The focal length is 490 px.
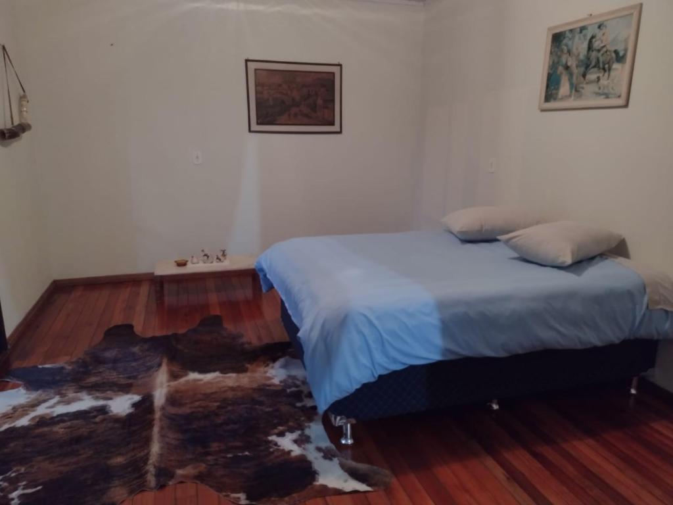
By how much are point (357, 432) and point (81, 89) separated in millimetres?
3418

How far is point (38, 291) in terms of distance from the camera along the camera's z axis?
144 inches

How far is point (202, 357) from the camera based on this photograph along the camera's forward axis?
2.88 metres

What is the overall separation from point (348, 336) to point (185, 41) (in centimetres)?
325

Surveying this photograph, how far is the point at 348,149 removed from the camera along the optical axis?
462 centimetres

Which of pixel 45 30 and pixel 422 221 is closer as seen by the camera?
pixel 45 30

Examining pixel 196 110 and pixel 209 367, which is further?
pixel 196 110

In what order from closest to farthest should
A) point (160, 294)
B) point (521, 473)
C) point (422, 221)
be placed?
point (521, 473)
point (160, 294)
point (422, 221)

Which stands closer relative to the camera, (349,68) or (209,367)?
(209,367)

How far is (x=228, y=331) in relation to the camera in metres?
3.26

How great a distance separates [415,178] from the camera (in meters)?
4.85

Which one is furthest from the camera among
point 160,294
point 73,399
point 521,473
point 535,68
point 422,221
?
point 422,221

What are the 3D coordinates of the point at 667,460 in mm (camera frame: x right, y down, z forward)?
(1384, 870, 2035)

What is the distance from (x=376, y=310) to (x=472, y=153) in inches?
96.7

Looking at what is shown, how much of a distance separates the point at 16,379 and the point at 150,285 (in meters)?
1.65

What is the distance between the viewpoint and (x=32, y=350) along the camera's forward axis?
295cm

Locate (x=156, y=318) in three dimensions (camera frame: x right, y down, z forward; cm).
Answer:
(-129, 47, 348)

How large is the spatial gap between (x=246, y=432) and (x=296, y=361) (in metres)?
0.70

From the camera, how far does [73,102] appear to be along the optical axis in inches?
152

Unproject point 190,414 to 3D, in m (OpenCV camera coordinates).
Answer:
(-0.69, 0.76, 2.29)

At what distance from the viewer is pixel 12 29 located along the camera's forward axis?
355 centimetres

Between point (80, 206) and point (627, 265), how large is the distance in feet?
12.9

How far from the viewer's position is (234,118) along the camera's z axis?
425 centimetres
